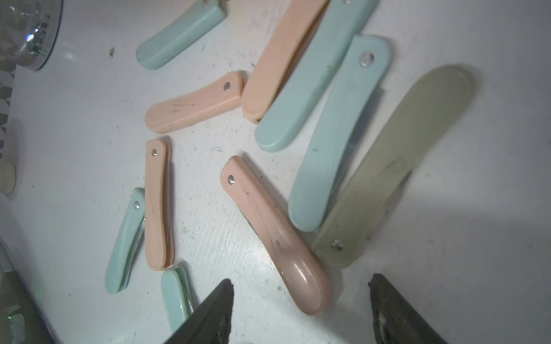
Not the length, the width: how wide is the glossy pink knife? About 2 centimetres
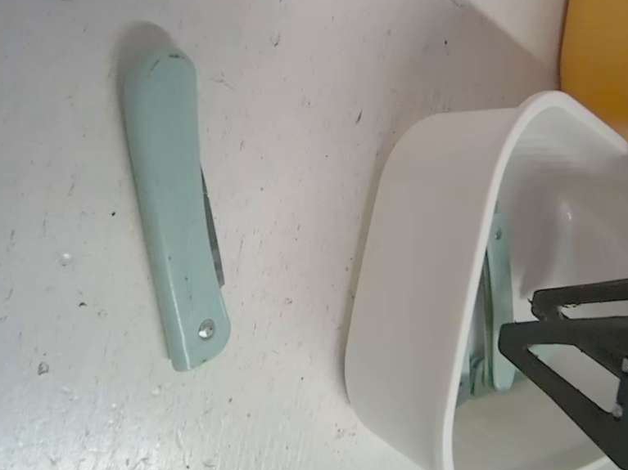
Not the length, the width: how wide is the lone mint knife? About 2 centimetres
